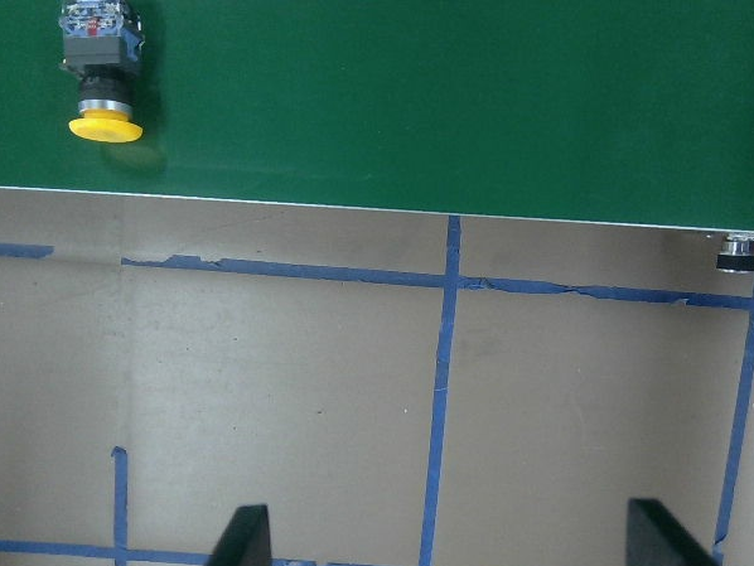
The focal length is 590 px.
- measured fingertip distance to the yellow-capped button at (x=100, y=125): 305 millimetres.
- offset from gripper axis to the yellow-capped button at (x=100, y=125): Left 187 millimetres; up 140 millimetres.
